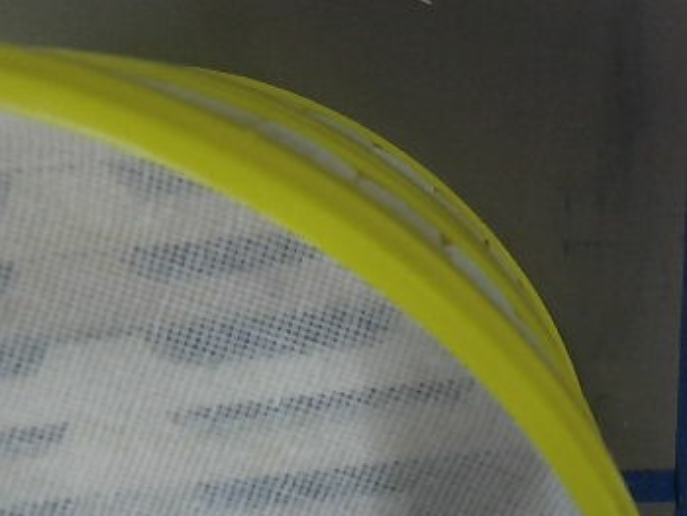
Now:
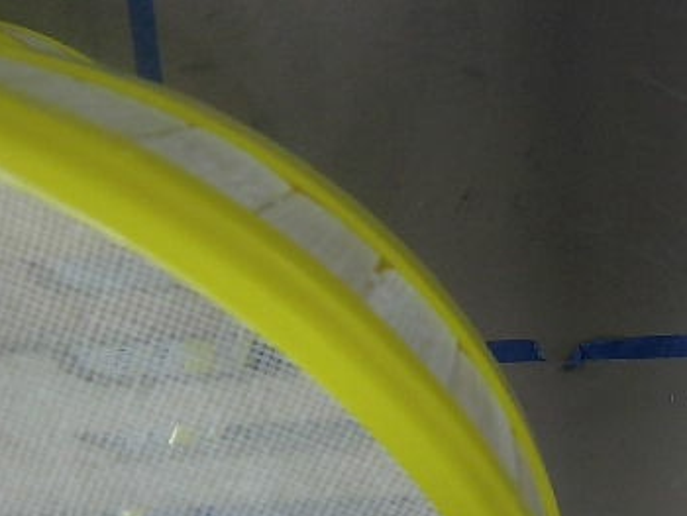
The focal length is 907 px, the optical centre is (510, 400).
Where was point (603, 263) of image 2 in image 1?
out of view
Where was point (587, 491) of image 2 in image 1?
out of view
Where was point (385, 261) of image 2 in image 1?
moved
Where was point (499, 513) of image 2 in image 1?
moved
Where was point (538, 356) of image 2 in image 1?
out of view
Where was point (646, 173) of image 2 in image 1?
out of view
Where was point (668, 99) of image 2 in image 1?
out of view
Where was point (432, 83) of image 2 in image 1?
out of view
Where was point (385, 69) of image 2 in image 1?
out of view
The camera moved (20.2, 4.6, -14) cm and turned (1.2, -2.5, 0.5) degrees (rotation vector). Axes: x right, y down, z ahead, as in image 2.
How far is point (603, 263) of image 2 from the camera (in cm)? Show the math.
Same point in image 1: out of view, so can't triangulate
Depth ≈ 38.4 cm
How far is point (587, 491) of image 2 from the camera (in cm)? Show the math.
Same point in image 1: out of view, so can't triangulate
Depth ≈ 41.3 cm
